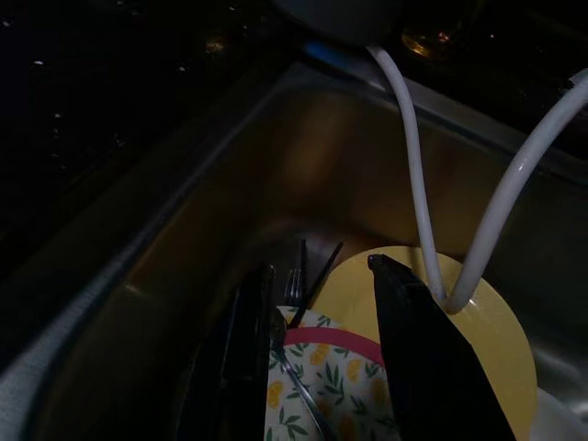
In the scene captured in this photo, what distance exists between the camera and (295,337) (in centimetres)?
32.0

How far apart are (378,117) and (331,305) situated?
0.19 metres

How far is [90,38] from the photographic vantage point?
0.18 m

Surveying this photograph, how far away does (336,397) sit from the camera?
11.73 inches

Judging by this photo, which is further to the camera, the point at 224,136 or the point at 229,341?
the point at 224,136

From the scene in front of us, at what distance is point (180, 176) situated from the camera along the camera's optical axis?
0.18m

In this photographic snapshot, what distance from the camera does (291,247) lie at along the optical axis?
40.5 centimetres

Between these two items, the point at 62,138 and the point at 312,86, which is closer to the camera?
the point at 62,138

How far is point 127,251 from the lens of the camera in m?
0.15

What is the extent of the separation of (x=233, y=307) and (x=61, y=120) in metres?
0.10

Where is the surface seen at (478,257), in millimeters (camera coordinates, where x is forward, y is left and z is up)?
(198, -100, -25)

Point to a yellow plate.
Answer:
(487, 341)

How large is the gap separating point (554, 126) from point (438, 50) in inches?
6.70

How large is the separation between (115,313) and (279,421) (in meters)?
0.18

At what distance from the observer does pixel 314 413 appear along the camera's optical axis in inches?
11.25

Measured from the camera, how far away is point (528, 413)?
12.13 inches

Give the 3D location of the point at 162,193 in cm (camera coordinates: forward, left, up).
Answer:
(17.0, 6.0, 0.8)

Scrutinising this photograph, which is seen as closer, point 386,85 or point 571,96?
point 571,96

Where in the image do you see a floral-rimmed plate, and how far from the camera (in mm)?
(322, 396), 295 mm
